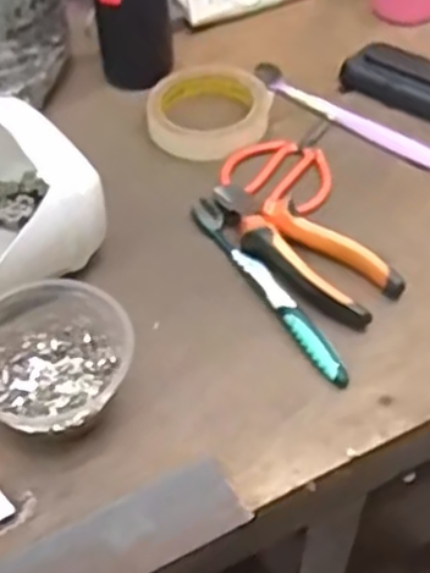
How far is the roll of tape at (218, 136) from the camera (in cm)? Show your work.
Edge pixels: (145, 112), (270, 112)
Real size across the view ≈ 10.3 cm
Size in pixels = 270 − 145 = 125 px
Focal length ≈ 830 px
Depth = focal length × real size / size in pixels = 830 × 10.3 / 125 = 68.4 cm
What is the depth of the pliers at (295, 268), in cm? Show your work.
Edge pixels: (228, 185), (392, 299)
Real size across the view ≈ 14.0 cm
Size in pixels = √((392 − 228)² + (299 − 185)²) = 200 px
Depth = focal length × real size / size in pixels = 830 × 14.0 / 200 = 58.1 cm
